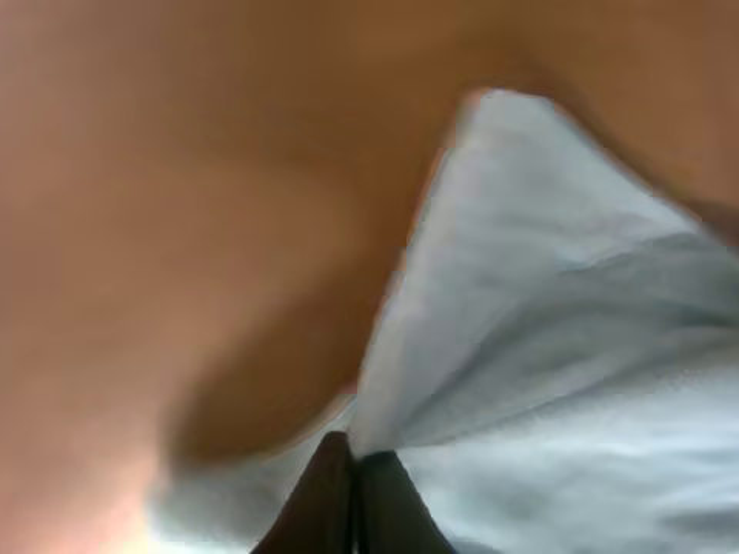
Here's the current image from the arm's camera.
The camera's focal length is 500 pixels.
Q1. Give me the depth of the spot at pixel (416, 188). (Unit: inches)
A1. 5.1 inches.

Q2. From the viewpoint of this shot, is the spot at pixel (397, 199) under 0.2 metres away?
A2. Yes.

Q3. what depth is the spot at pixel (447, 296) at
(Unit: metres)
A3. 0.140 metres.

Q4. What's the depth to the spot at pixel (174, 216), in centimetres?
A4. 12.2 centimetres.

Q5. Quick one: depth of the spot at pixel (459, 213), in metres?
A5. 0.134 metres.

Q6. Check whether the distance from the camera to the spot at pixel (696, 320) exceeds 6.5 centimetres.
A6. Yes.

